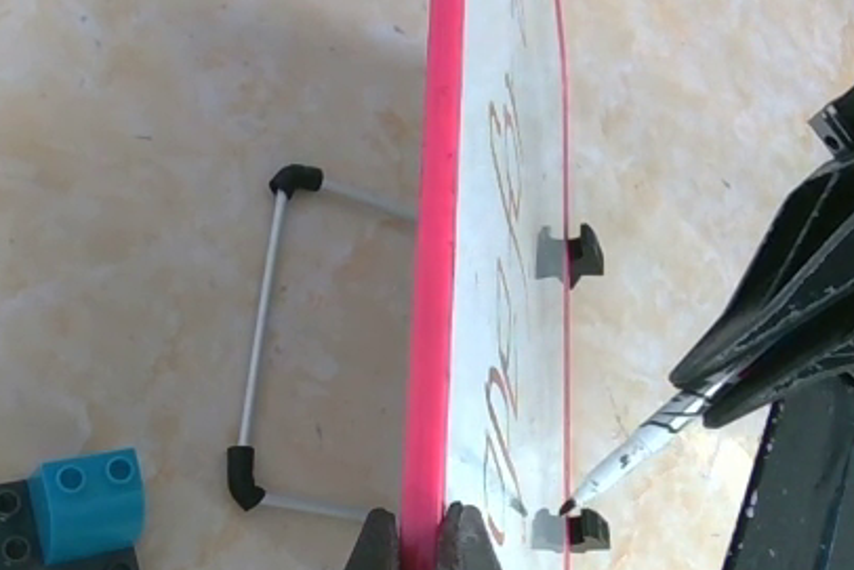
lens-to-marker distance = 0.289m
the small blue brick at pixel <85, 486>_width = 0.033m
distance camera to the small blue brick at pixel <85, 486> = 0.296m
